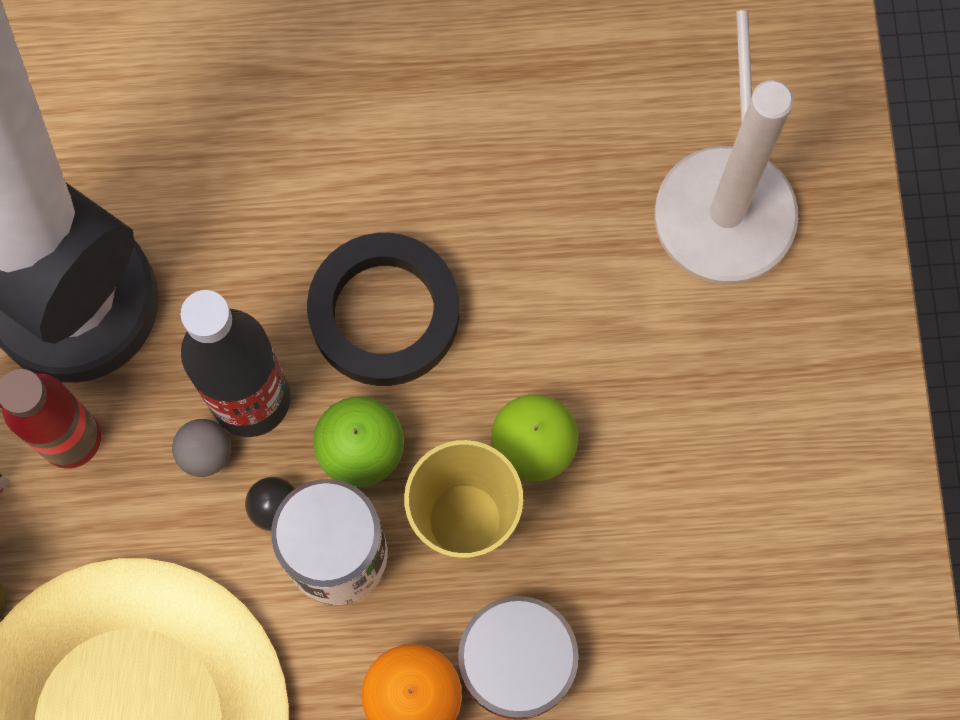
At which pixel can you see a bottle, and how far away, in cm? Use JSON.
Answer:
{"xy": [49, 418], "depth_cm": 121.4}

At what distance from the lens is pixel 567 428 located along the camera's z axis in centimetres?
128.2

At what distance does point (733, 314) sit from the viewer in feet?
4.449

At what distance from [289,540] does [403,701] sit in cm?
13.7

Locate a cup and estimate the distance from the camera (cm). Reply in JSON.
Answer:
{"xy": [463, 499], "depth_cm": 131.6}

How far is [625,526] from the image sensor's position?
131.5 centimetres

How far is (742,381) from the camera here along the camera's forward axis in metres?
1.343

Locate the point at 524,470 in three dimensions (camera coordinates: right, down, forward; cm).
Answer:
(3.2, 7.9, 128.1)

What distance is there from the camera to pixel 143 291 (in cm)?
132.4

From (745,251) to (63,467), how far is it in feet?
1.761

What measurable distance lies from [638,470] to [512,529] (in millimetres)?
147

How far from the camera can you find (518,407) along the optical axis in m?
1.284

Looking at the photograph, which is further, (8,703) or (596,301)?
(596,301)

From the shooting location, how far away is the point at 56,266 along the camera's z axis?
116.1 centimetres

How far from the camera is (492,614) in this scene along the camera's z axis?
4.147 ft

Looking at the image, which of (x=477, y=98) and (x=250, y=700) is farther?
(x=477, y=98)

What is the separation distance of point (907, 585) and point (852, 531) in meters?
0.055

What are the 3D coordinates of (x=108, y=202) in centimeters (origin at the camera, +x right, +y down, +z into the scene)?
(-28.7, -12.2, 137.9)
